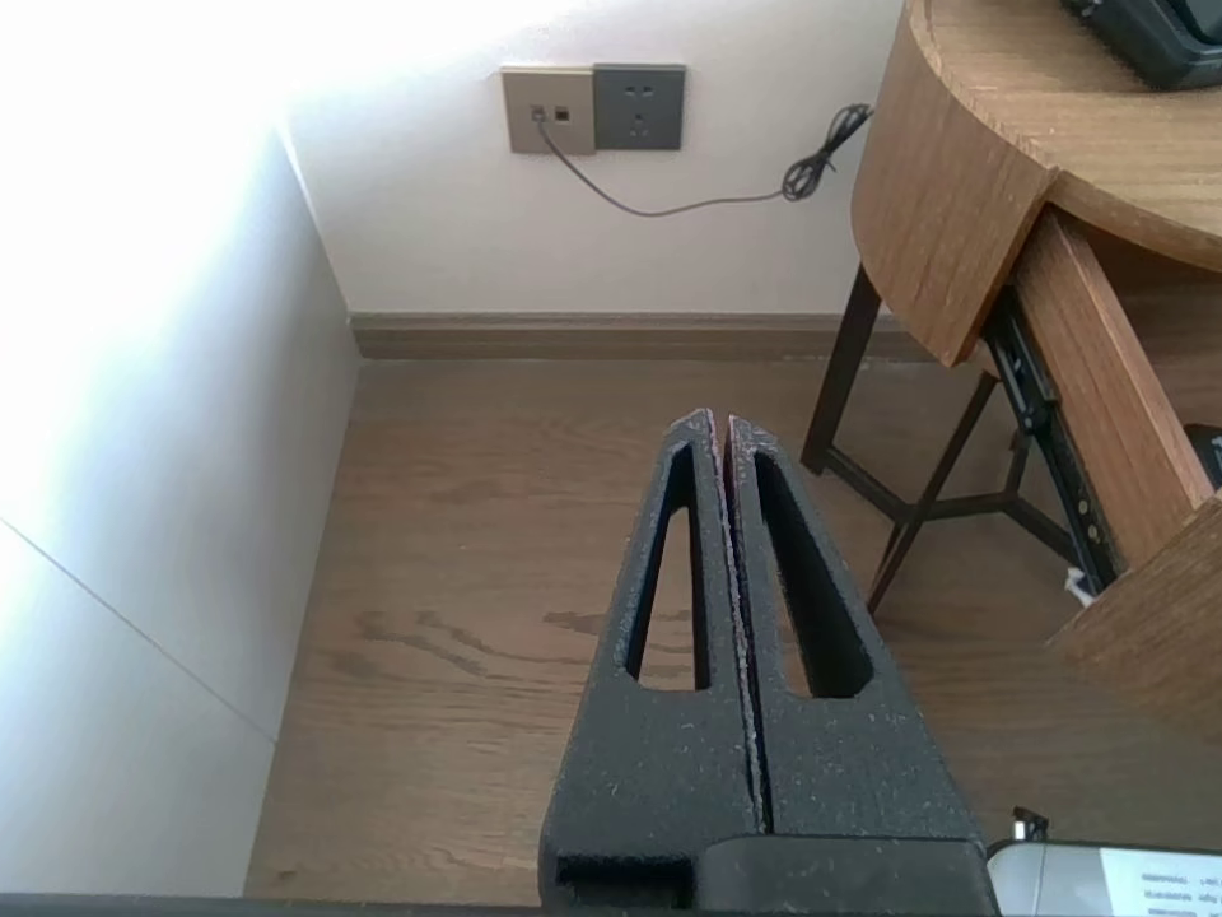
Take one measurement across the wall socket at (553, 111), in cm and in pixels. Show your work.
Actual size: about 8.6 cm
Edge pixels: (505, 111), (593, 111)
Size in pixels = 593 - 505 = 88 px
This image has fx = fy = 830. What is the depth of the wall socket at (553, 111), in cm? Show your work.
Depth = focal length * actual size / size in pixels = 830 * 8.6 / 88 = 81.1 cm
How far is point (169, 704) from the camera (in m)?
0.631
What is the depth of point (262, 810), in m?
0.787
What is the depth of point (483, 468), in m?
1.007
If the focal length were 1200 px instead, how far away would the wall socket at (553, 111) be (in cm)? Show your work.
Depth = focal length * actual size / size in pixels = 1200 * 8.6 / 88 = 117.3 cm
